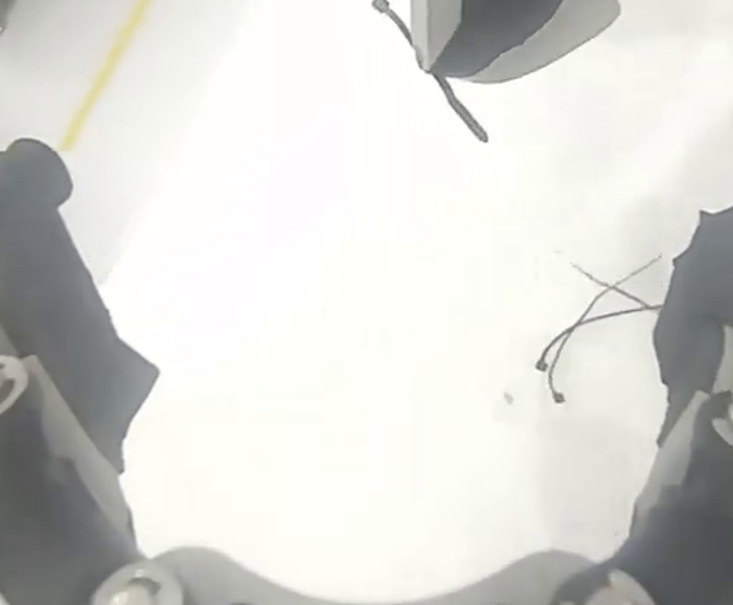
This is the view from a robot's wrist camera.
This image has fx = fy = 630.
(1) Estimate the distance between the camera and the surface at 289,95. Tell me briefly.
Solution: Estimated at 48 centimeters.
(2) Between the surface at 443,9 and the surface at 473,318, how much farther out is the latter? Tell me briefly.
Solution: 20 centimeters.
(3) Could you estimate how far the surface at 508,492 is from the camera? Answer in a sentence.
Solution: It's 32 centimeters away.
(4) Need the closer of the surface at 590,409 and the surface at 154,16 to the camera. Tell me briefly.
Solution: the surface at 590,409
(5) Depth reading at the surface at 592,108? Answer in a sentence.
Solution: It's about 33 centimeters away.
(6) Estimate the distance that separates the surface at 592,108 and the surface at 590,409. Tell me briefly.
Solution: Approximately 16 centimeters.
